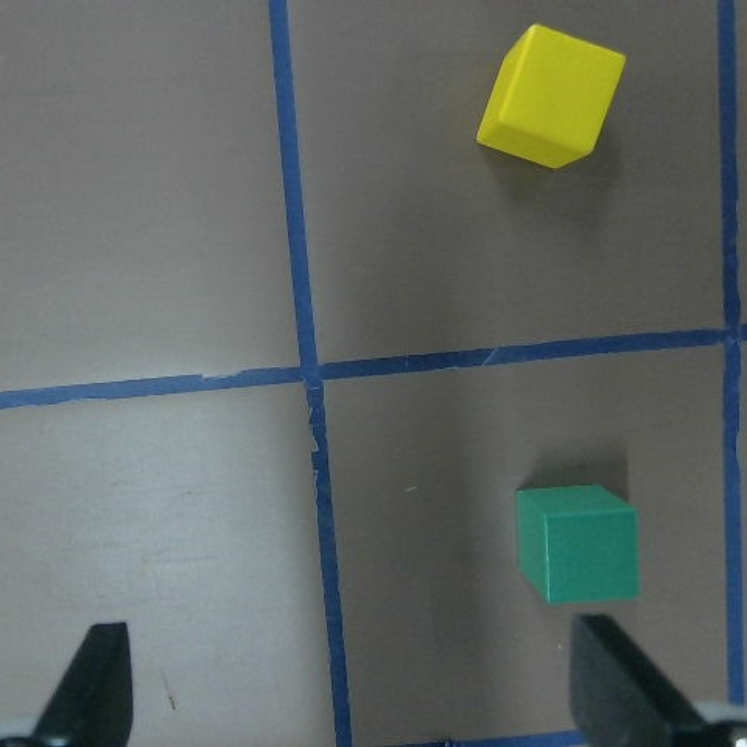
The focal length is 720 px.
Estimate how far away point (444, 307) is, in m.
0.409
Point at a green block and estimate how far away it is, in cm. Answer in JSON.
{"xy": [576, 533], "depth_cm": 37.2}
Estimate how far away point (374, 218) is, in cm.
40.4
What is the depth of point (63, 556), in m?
0.428
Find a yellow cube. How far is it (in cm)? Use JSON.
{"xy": [556, 81], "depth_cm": 34.8}
